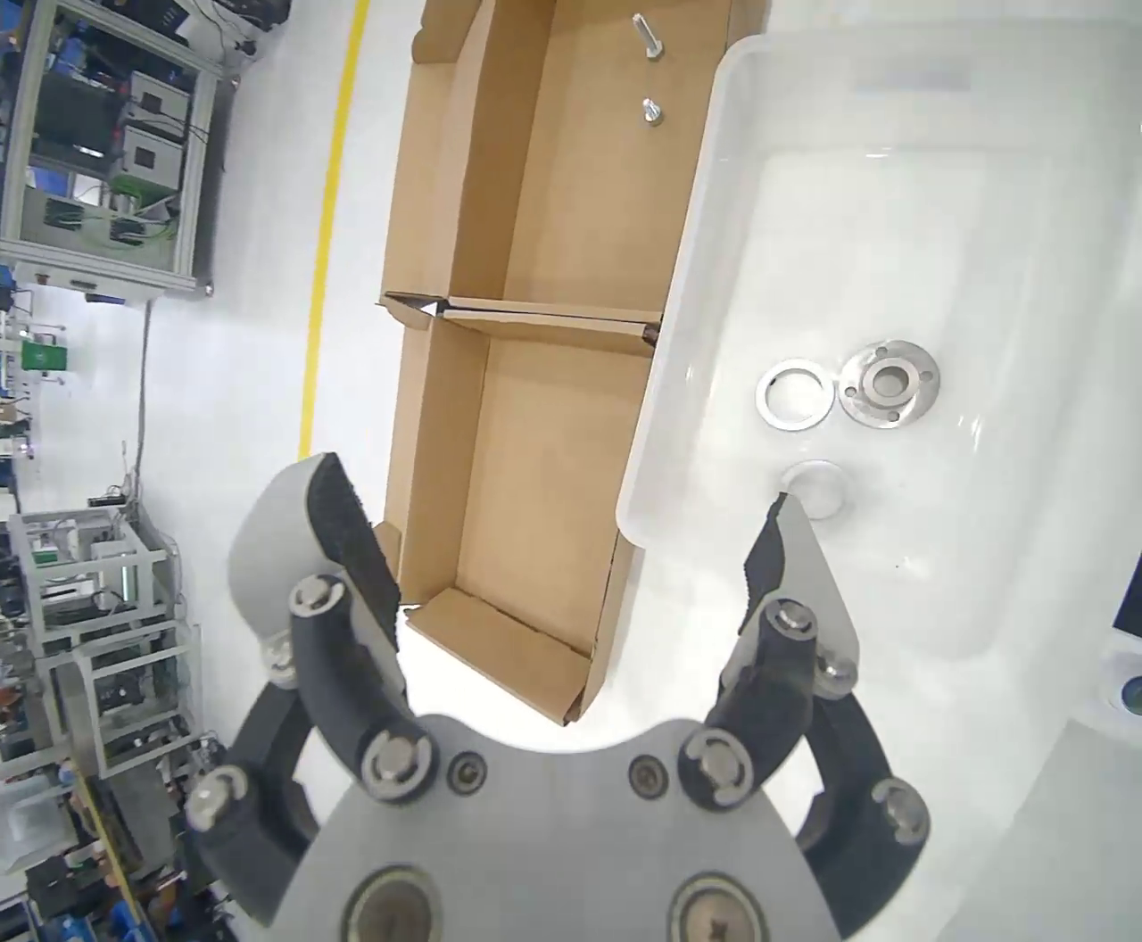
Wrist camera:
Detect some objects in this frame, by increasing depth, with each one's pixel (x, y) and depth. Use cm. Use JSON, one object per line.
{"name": "silver metal bolt", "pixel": [724, 762], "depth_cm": 5.8}
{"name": "silver metal bolt", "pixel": [905, 808], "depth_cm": 6.0}
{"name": "silver metal bolt", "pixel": [218, 790], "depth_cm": 6.3}
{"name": "silver metal bolt", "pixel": [836, 675], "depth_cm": 7.7}
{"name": "silver metal bolt", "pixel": [791, 618], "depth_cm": 8.1}
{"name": "clear plastic bin", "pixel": [962, 194], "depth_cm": 24.3}
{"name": "silver metal ring", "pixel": [886, 384], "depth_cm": 26.4}
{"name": "brown cardboard box", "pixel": [547, 160], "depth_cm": 39.5}

